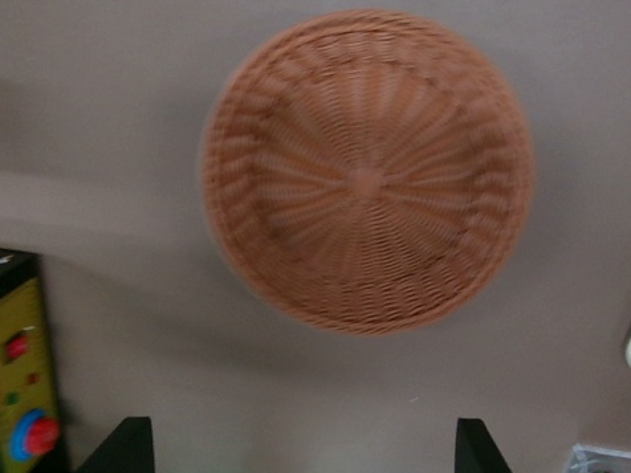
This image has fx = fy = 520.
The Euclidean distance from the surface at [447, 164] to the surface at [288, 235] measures 17.3cm.
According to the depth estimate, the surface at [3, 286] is 54.1cm from the camera.
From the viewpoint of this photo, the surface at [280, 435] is 64.6cm away.
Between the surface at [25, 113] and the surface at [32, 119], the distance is 0.8cm.
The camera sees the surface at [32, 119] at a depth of 54.1cm.
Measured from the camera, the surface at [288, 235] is 53.1cm away.
